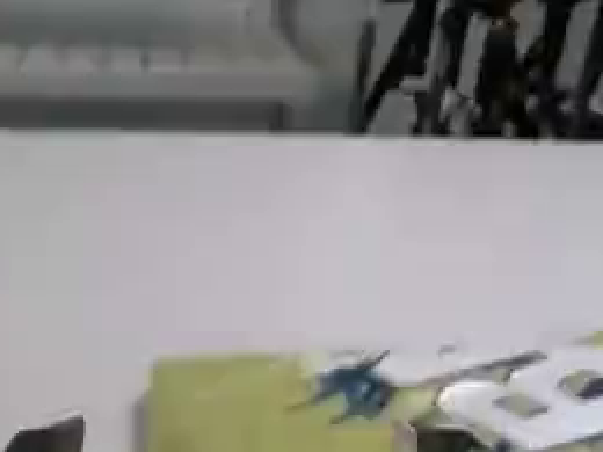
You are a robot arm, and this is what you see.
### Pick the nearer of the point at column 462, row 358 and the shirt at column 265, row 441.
The shirt at column 265, row 441

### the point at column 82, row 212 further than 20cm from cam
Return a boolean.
True

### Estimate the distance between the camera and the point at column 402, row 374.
32.9cm

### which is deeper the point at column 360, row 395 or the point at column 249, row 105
The point at column 249, row 105

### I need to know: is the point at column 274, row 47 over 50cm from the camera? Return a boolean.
True

